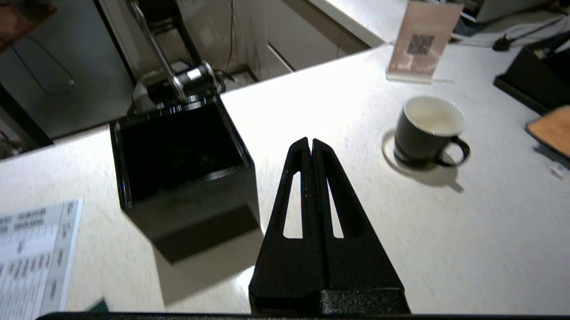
Input: Along its longest axis, how long is the open-topped black box?
A. 360 millimeters
B. 189 millimeters
Output: B. 189 millimeters
Input: What's the camera depth reading for the thin paper tag at (430, 18)?
A. 1037 millimeters
B. 541 millimeters
C. 1987 millimeters
D. 3808 millimeters
Output: B. 541 millimeters
Input: Tell me if the open-topped black box is wider than 200 millimeters.
A. Yes
B. No
Output: B. No
